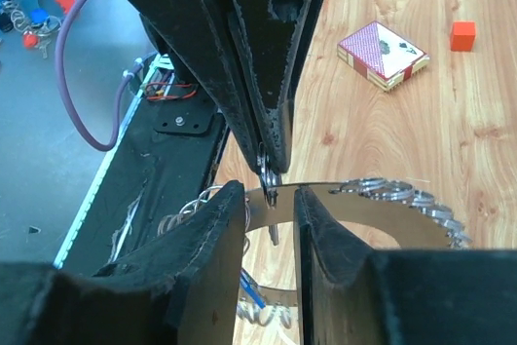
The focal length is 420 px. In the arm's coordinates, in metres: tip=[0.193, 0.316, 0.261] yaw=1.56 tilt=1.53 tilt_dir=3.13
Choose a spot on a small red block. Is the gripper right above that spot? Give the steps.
Small red block: at (462, 35)
Going straight down, the gripper lands at: (268, 192)
Error right in the picture ≈ 0.198 m
Error up in the picture ≈ 0.329 m
Picture right, in the arm's axes = (cos(yaw), sin(yaw)) = (cos(1.56), sin(1.56)) = (0.011, 1.000)
Picture up, in the arm's axes = (-sin(yaw), cos(yaw)) = (-1.000, 0.011)
Move = error right × picture right + error up × picture up = 0.198 × (0.011, 1.000) + 0.329 × (-1.000, 0.011) = (-0.327, 0.202) m
Target = tip + move = (0.193, 0.316) + (-0.327, 0.202) = (-0.134, 0.518) m
Distance to move = √((-0.327)² + 0.202²) = 0.384 m
Lined up (within 0.02 m)? 0.384 ≥ 0.02, so no
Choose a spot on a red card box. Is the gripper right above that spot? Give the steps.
Red card box: at (383, 56)
Going straight down, the gripper lands at: (268, 192)
Error right in the picture ≈ 0.101 m
Error up in the picture ≈ 0.310 m
Picture right, in the arm's axes = (cos(yaw), sin(yaw)) = (cos(1.56), sin(1.56)) = (0.011, 1.000)
Picture up, in the arm's axes = (-sin(yaw), cos(yaw)) = (-1.000, 0.011)
Move = error right × picture right + error up × picture up = 0.101 × (0.011, 1.000) + 0.310 × (-1.000, 0.011) = (-0.309, 0.104) m
Target = tip + move = (0.193, 0.316) + (-0.309, 0.104) = (-0.116, 0.420) m
Distance to move = √((-0.309)² + 0.104²) = 0.326 m
Lined up (within 0.02 m)? 0.326 ≥ 0.02, so no
